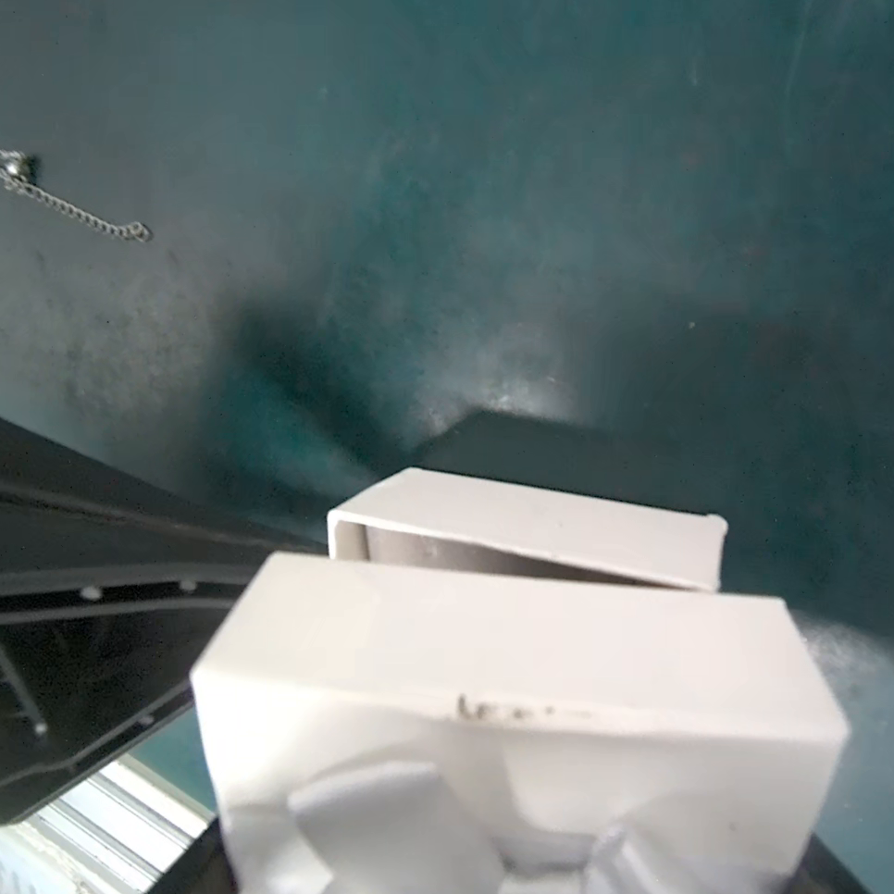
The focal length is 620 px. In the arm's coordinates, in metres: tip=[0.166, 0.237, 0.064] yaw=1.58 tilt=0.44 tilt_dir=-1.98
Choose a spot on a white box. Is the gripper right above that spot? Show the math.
White box: at (625, 548)
Going straight down, the gripper lands at: (494, 835)
Error right in the picture ≈ 0.011 m
Error up in the picture ≈ 0.034 m
Picture right, in the arm's axes = (cos(yaw), sin(yaw)) = (cos(1.58), sin(1.58)) = (-0.009, 1.000)
Picture up, in the arm's axes = (-sin(yaw), cos(yaw)) = (-1.000, -0.009)
Move = error right × picture right + error up × picture up = 0.011 × (-0.009, 1.000) + 0.034 × (-1.000, -0.009) = (-0.034, 0.011) m
Target = tip + move = (0.166, 0.237) + (-0.034, 0.011) = (0.132, 0.248) m
Length of the move = √((-0.034)² + 0.011²) = 0.036 m
Lined up (within 0.02 m)? 0.036 ≥ 0.02, so no
